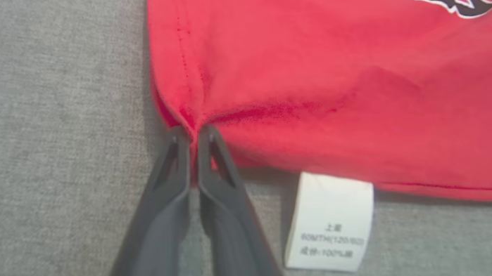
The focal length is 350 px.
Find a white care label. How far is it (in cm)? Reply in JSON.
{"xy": [330, 222], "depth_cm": 11.4}
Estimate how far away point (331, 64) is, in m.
0.153
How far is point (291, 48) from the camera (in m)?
0.158
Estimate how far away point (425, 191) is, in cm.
13.4
